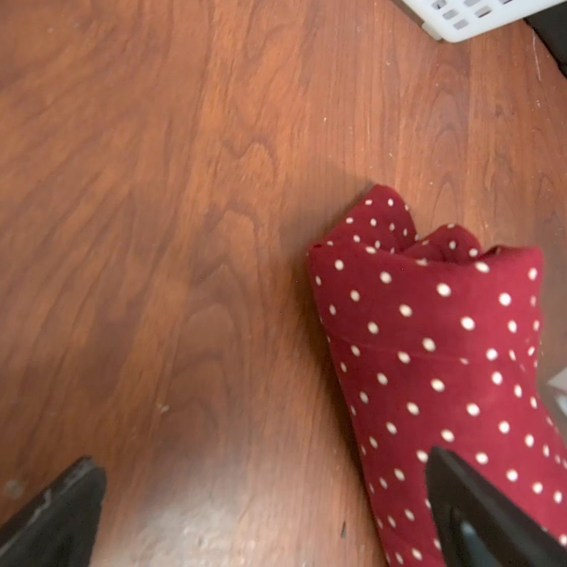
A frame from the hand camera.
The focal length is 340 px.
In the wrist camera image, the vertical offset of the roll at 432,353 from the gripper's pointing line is 0.9 cm up.
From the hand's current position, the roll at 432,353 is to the right.
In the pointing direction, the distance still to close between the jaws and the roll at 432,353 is 3.0 cm.
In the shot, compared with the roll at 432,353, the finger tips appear lower.
